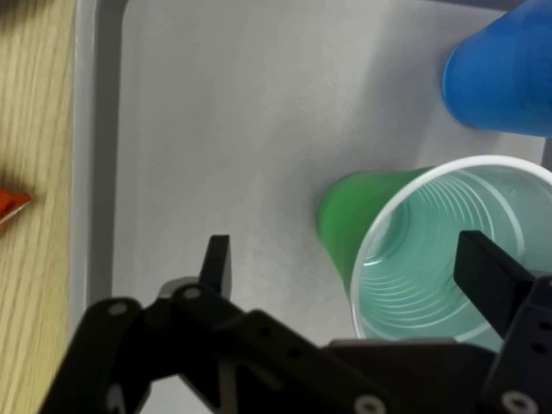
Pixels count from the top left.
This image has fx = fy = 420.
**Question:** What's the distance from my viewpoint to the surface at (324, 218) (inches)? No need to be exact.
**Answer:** 9 inches

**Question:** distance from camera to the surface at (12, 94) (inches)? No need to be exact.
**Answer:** 9 inches

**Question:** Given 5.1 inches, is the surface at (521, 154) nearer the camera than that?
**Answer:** No

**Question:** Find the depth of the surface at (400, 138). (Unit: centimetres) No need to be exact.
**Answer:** 26 centimetres

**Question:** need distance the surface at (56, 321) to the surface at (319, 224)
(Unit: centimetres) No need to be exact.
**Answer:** 17 centimetres

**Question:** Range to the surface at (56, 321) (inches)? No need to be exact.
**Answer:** 10 inches

